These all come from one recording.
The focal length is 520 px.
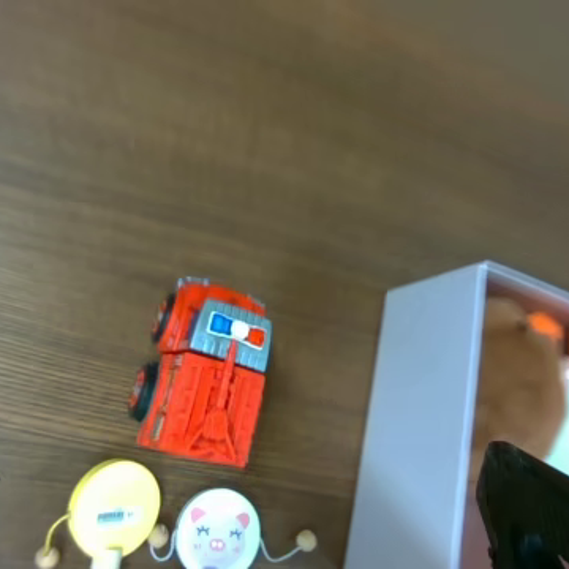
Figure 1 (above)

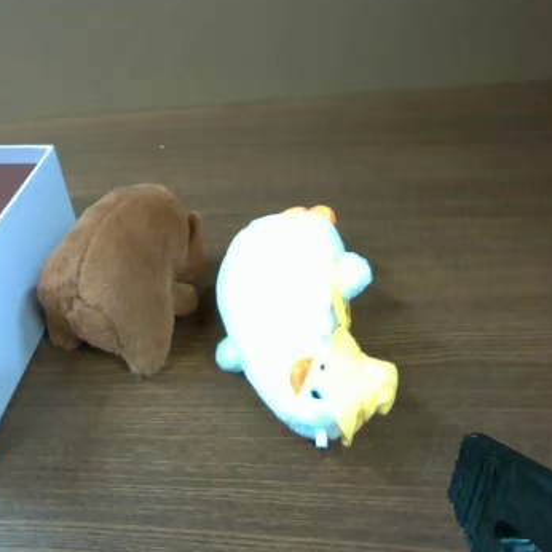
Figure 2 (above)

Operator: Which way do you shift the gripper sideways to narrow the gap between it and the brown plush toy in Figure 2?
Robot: Left
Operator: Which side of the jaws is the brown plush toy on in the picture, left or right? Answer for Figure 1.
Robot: Right
